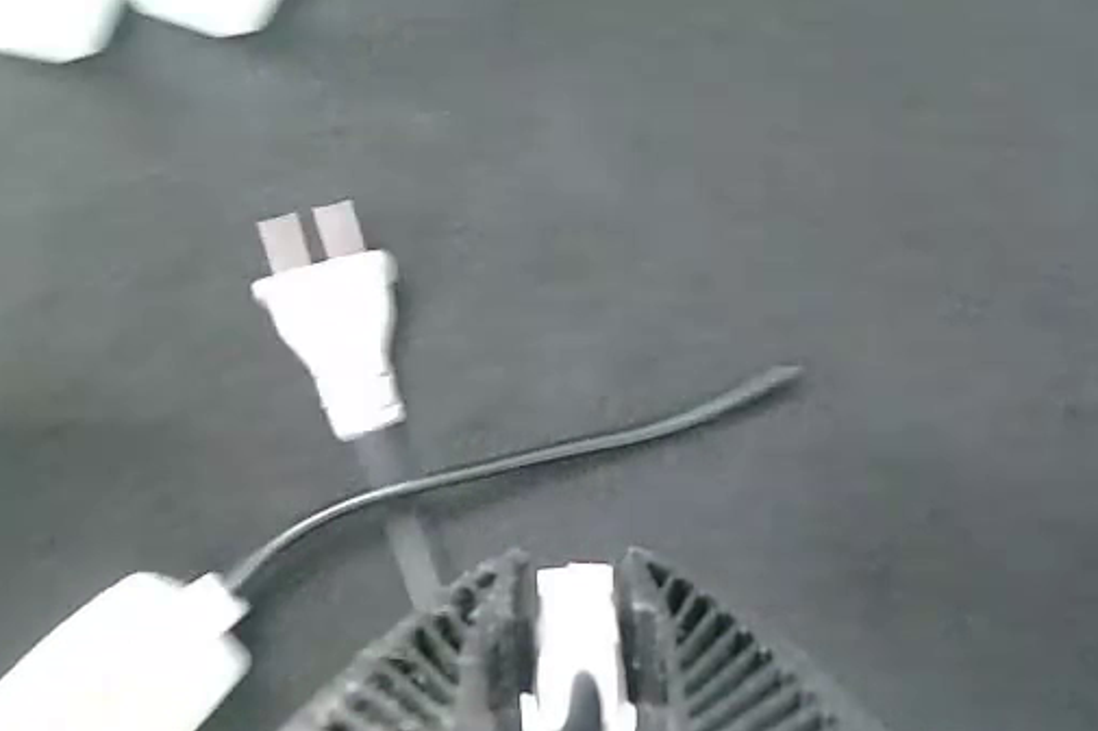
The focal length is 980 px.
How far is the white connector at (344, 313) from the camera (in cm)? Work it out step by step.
Real size ≈ 2.6 cm
Opposite edges: (289, 346), (390, 287)
Size in pixels = √((390 − 289)² + (346 − 287)²) = 117 px
Distance = focal length × real size ÷ size in pixels = 980 × 2.6 ÷ 117 = 21.8 cm
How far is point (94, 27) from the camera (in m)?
0.24
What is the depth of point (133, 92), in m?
0.24
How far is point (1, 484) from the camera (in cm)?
21.9
